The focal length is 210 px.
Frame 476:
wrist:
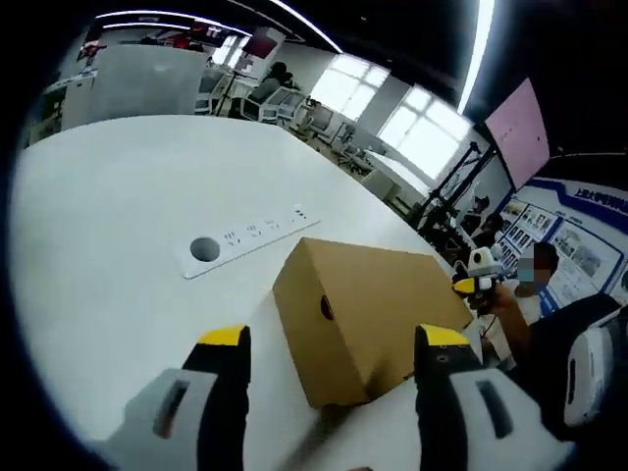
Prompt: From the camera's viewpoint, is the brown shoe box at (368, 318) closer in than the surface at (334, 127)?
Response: yes

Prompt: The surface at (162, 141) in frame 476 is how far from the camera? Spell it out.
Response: twelve inches

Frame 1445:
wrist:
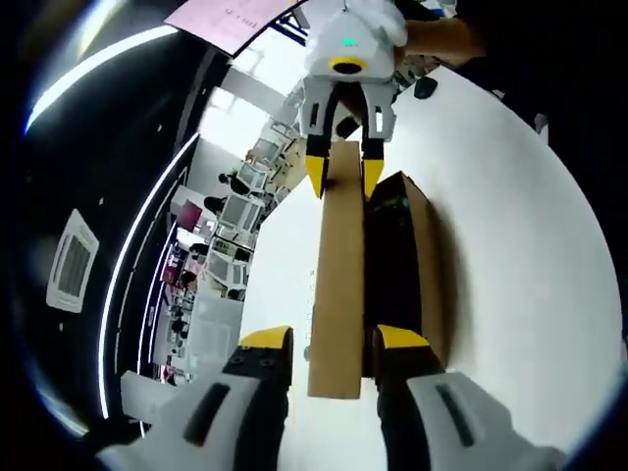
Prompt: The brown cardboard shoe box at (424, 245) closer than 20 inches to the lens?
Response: yes

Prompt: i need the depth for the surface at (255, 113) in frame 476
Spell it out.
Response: eighty-six inches

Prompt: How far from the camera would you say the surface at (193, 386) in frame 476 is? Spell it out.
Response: two inches

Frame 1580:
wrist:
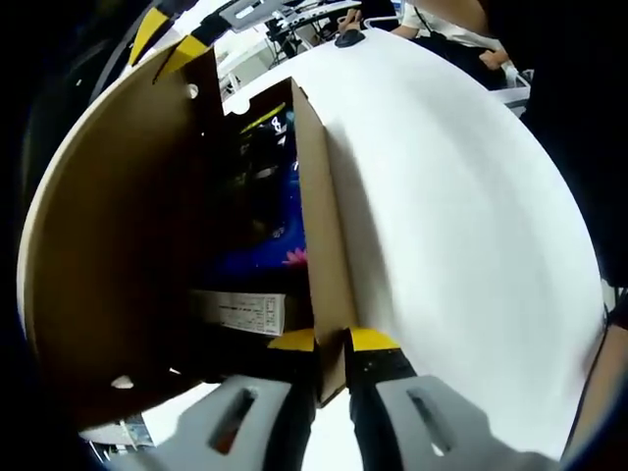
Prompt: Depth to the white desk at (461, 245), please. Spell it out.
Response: six inches

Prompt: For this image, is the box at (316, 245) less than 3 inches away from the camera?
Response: no

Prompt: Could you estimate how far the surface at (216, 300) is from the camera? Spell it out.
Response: six inches

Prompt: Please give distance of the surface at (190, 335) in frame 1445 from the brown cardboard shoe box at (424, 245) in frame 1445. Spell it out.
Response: forty-two inches

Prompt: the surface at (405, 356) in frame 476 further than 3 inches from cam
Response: yes

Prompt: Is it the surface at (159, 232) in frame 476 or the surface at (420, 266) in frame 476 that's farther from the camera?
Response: the surface at (420, 266) in frame 476

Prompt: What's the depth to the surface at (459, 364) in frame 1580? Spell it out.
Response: five inches

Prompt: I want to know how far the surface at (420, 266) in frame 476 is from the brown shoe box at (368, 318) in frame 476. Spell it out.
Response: seven inches

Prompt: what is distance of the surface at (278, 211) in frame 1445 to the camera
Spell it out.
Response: forty inches

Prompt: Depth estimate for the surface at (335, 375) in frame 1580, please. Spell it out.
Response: four inches

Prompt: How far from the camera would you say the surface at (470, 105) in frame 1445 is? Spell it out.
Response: twelve inches

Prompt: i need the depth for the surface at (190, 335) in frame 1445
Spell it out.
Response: thirty-one inches

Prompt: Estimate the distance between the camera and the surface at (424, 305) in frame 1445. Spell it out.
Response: eight inches

